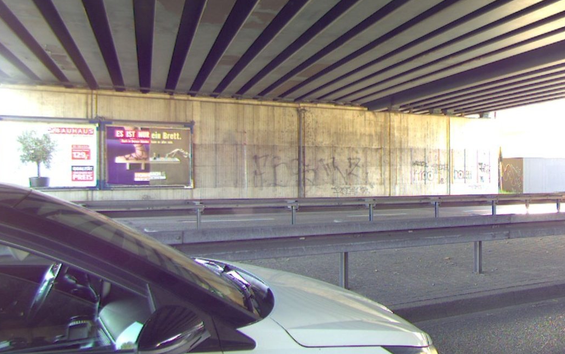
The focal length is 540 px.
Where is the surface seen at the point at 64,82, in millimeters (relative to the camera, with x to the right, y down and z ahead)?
(-10727, -4583, 28816)

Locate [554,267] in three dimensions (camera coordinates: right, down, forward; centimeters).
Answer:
(357, 115, 664)

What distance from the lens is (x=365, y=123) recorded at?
95.7ft

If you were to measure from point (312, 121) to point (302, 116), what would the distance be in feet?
1.94

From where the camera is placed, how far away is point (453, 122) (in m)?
31.6

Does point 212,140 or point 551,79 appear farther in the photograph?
point 212,140

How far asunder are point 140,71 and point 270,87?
5.83 metres

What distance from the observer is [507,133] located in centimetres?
3575

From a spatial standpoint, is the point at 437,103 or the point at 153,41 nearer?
the point at 153,41

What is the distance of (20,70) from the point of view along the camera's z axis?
73.8 feet

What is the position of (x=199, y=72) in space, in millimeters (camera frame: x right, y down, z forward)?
(-3856, -4760, 26445)

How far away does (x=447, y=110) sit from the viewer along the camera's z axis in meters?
31.6

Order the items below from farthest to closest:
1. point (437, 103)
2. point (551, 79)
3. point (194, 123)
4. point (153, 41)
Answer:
point (437, 103) → point (194, 123) → point (551, 79) → point (153, 41)

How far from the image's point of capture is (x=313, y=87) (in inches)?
1016

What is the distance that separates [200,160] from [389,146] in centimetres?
1059

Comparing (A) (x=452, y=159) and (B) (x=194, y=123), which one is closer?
(B) (x=194, y=123)

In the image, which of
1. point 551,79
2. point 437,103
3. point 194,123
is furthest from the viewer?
point 437,103

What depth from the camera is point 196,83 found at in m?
26.5

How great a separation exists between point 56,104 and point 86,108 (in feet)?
3.53

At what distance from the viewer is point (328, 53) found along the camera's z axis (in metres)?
17.6

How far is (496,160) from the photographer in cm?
3358

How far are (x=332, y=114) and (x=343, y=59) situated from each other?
9.70 metres

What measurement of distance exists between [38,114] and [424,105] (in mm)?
20939
